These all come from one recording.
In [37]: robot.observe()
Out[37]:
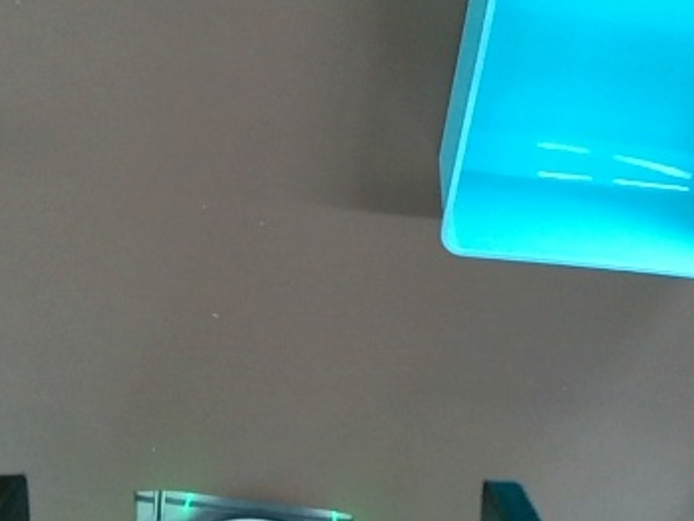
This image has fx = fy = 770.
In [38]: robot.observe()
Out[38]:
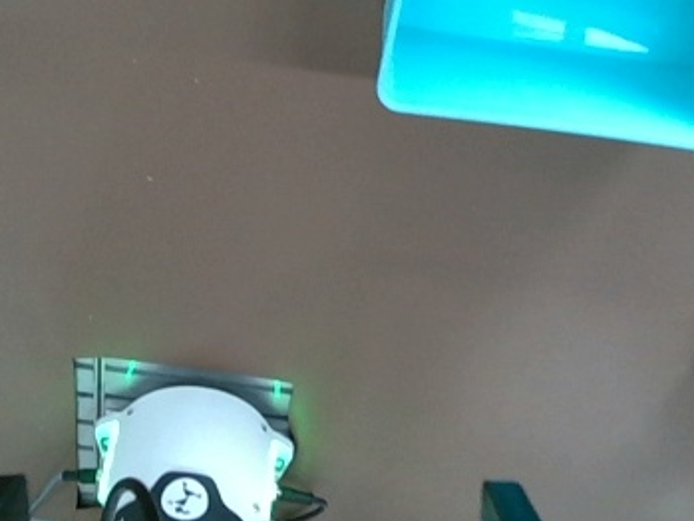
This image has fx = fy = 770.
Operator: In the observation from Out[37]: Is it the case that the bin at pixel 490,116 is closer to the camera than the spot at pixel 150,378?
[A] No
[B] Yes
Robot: [B] Yes
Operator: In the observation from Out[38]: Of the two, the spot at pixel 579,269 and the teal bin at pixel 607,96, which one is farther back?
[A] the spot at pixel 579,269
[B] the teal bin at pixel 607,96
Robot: [A] the spot at pixel 579,269
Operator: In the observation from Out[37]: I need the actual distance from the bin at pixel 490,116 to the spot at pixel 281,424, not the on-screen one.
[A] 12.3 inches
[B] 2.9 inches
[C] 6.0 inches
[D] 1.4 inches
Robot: [A] 12.3 inches
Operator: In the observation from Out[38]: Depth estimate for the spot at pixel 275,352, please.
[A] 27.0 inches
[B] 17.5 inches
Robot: [A] 27.0 inches
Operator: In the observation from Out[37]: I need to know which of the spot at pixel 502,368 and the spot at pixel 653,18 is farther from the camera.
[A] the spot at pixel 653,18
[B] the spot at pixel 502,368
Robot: [B] the spot at pixel 502,368
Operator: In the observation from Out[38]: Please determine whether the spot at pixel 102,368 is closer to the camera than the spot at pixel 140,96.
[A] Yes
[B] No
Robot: [B] No
